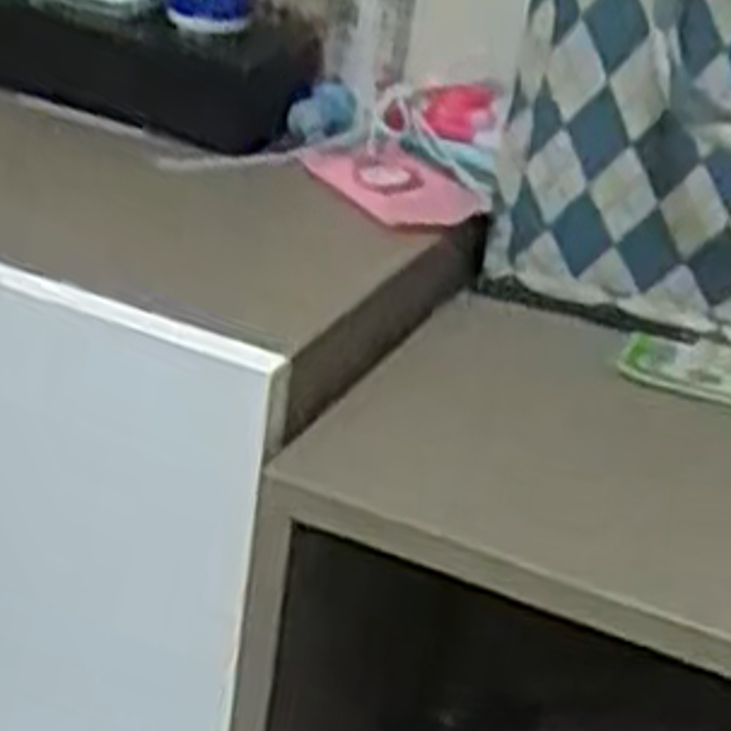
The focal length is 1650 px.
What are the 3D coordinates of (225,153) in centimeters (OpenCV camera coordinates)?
(-8.1, -12.1, 96.2)

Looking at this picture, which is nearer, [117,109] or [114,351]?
[114,351]

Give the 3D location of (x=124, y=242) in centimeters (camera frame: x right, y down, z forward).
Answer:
(-14.4, -7.3, 99.2)

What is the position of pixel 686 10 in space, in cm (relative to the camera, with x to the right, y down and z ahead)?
(15.6, -17.2, 84.2)

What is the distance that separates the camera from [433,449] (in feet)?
2.72

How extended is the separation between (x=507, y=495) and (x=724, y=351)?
0.16 m

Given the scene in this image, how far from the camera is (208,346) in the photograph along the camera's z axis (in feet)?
2.40

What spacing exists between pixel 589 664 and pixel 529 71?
37.6 centimetres

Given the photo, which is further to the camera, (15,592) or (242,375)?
(15,592)

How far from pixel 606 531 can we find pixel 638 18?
0.25 metres

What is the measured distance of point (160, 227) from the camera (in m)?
0.97

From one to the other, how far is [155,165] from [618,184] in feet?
0.90

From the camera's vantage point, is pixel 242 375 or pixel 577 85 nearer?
pixel 242 375

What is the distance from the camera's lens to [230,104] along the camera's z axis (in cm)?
99.0

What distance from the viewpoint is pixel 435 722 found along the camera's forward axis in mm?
1128

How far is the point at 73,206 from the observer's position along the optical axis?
3.248ft

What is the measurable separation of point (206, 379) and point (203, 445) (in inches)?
1.40

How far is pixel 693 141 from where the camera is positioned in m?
0.81

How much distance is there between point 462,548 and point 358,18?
440 mm

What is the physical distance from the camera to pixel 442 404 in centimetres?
85.0

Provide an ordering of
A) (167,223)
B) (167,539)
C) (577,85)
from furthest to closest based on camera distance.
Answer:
(167,223)
(577,85)
(167,539)

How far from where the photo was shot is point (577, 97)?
0.88 m

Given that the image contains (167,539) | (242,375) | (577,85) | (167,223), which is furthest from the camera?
(167,223)
